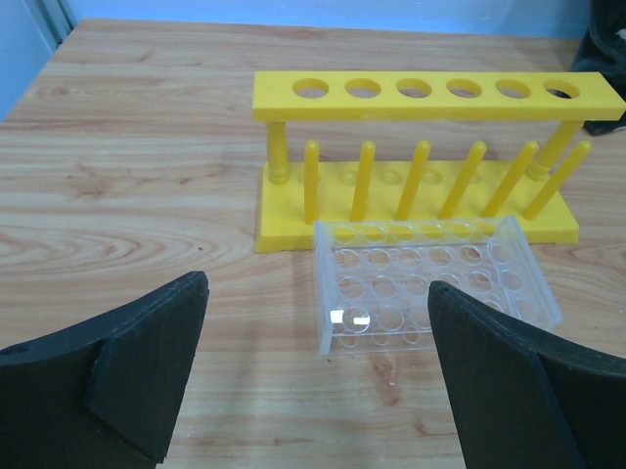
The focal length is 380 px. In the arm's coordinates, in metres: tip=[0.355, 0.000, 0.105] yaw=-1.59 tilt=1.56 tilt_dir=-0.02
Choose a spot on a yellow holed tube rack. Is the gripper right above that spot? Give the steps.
Yellow holed tube rack: pixel (309, 191)
Spot straight below the gripper: (313, 370)
Error right in the image ≈ -0.007 m
Error up in the image ≈ 0.095 m
Image right, in the arm's axes = (cos(yaw), sin(yaw)) = (cos(-1.59), sin(-1.59)) = (-0.019, -1.000)
Image up, in the arm's axes = (-sin(yaw), cos(yaw)) = (1.000, -0.019)
Move = error right * image right + error up * image up = -0.007 * (-0.019, -1.000) + 0.095 * (1.000, -0.019) = (0.095, 0.005) m
New position = tip + move = (0.355, 0.000) + (0.095, 0.005) = (0.450, 0.005) m
Distance to move = sqrt(0.095^2 + 0.005^2) = 0.095 m
Lined up (within 0.02 m)? 0.095 >= 0.02, so no
